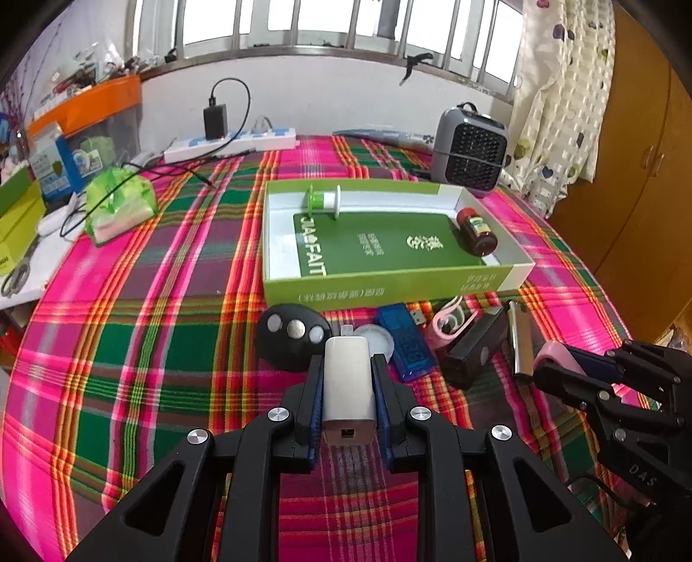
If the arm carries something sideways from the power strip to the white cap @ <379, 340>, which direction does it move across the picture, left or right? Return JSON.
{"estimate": "right"}
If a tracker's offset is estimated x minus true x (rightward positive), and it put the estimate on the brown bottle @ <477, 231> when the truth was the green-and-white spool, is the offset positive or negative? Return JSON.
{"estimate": "positive"}
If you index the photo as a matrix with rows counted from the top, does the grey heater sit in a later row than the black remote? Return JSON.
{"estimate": "no"}
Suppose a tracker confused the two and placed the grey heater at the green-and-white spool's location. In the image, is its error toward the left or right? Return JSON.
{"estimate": "left"}
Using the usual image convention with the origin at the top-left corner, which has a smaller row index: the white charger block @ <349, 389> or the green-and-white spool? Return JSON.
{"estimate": "the green-and-white spool"}
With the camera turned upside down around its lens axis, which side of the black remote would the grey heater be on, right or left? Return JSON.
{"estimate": "left"}
